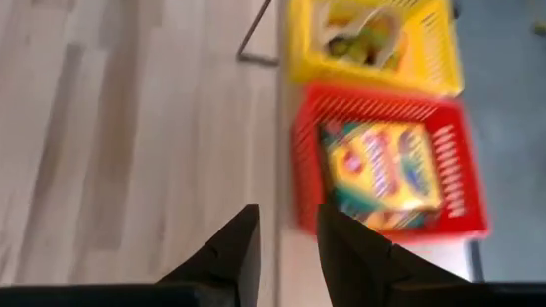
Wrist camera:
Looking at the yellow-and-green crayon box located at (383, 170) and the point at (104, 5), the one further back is the point at (104, 5).
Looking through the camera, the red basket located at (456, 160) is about 272 millimeters away.
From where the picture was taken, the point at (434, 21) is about 320 millimeters away.
